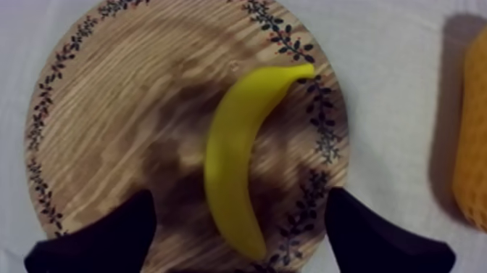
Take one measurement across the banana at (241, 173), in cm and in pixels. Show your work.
Physical size: about 12.5 cm
Edges: (224, 238), (271, 66)
Size in the image = sqrt((271 - 224)^2 + (238 - 66)^2) = 178 px
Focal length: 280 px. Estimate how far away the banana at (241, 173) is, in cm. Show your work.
Depth = focal length * physical size / size in the image = 280 * 12.5 / 178 = 19.7 cm
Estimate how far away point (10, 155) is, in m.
0.225
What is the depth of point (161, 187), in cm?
21.4
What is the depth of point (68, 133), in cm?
22.0
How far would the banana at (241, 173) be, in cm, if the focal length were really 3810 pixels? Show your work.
Depth = focal length * physical size / size in the image = 3810 * 12.5 / 178 = 267.6 cm
